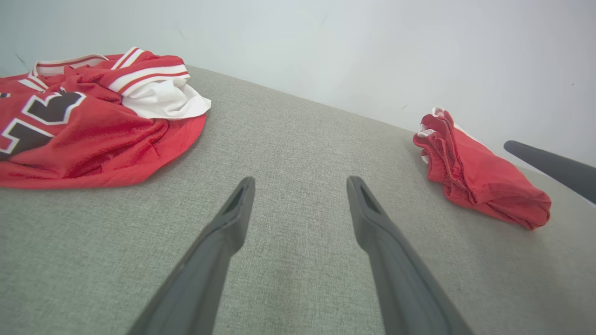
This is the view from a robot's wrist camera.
- If you measured the garment near <487, 186> with a tape, what would you get along its longest side? (Unit: cm) Leave out the unit.
= 19.2
- In this picture, how far from the camera is the garment near <487, 186>? (Unit: cm) Leave out the unit.
= 26.3
